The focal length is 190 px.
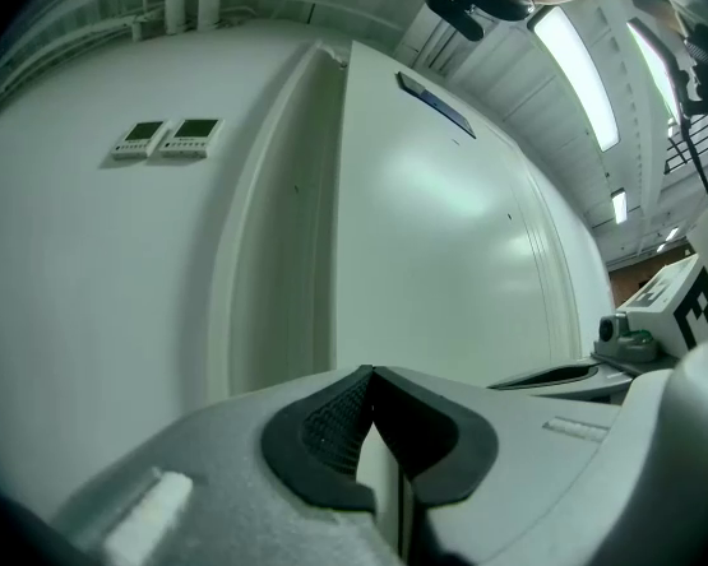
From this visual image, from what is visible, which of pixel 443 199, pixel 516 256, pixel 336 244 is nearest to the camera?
pixel 336 244

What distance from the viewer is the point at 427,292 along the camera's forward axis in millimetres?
196

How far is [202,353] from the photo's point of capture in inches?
6.43

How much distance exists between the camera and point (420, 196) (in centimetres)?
22.7

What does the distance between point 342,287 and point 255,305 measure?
101mm

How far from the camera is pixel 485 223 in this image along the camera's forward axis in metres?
0.289

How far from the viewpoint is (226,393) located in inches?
6.38

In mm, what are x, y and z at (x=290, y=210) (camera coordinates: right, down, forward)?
(-80, -89, 225)

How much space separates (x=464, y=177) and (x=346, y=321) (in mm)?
347

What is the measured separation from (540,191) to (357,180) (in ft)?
3.447

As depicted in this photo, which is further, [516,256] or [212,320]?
[516,256]

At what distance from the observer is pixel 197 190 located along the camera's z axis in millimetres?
192

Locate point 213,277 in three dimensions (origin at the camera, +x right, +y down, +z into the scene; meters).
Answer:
(-0.149, -0.005, 0.182)

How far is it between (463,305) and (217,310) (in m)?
0.279

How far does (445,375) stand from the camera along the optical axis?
18.3 cm

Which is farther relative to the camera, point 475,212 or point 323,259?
point 475,212

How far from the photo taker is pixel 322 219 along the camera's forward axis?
0.618 feet

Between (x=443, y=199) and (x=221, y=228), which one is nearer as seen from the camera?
(x=221, y=228)

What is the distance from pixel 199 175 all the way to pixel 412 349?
0.329 meters

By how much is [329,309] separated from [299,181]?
0.185 metres

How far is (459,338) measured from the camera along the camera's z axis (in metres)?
0.202

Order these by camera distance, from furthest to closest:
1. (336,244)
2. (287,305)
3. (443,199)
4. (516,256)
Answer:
(516,256), (443,199), (287,305), (336,244)

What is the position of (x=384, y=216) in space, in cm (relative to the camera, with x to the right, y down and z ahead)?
(3.2, -7.2, 19.5)
